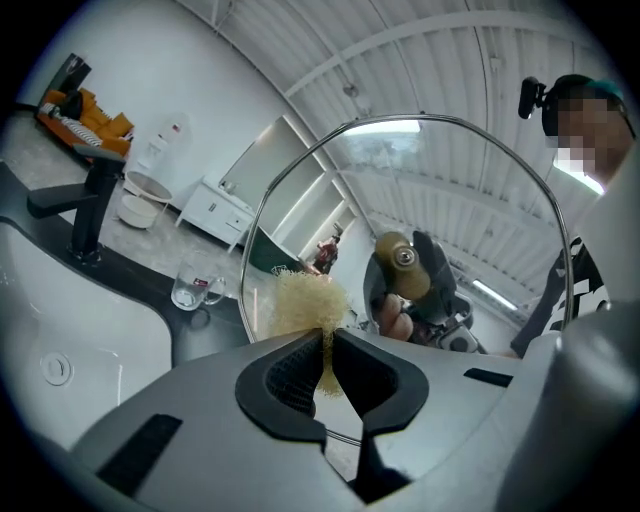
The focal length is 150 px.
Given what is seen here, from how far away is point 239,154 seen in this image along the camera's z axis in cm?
213.1

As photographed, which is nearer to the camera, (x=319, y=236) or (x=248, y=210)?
(x=248, y=210)

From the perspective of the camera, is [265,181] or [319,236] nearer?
[265,181]

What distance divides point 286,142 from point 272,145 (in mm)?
299

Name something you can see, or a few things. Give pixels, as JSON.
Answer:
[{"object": "glass mug", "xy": [195, 289]}, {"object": "pale yellow fibre scrubber", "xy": [299, 306]}, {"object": "knob", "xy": [404, 263]}, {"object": "lid", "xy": [470, 190]}]

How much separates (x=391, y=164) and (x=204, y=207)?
2.948 m

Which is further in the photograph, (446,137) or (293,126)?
(293,126)

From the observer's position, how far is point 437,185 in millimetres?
1794

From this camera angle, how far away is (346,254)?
4.983m

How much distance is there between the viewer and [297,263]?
324.0 centimetres

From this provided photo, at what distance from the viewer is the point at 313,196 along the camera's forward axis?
3391mm

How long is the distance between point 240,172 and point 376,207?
11.197 feet

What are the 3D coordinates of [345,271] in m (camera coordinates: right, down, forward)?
(0.707, 0.592, 5.280)

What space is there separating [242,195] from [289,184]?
39.36 inches

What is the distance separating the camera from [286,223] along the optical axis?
10.996ft

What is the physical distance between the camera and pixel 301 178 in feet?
10.163

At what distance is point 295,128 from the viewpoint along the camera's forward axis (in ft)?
7.997

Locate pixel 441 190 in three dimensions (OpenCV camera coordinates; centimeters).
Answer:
(164.2, -91.2, 174.6)
